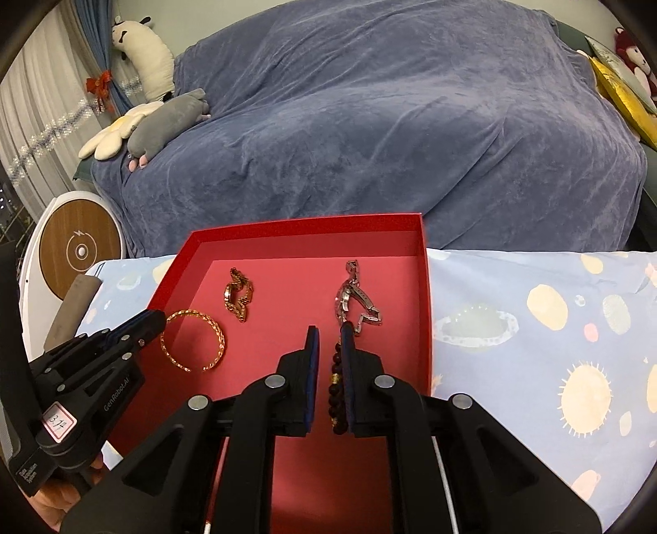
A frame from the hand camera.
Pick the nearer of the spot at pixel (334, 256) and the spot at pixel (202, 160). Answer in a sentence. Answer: Pretty sure it's the spot at pixel (334, 256).
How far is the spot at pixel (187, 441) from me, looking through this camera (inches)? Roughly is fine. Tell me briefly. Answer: 2 inches or so.
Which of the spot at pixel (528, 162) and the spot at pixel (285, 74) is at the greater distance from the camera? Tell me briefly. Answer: the spot at pixel (285, 74)
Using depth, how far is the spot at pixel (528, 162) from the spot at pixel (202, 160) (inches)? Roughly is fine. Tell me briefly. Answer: Looks like 36 inches.
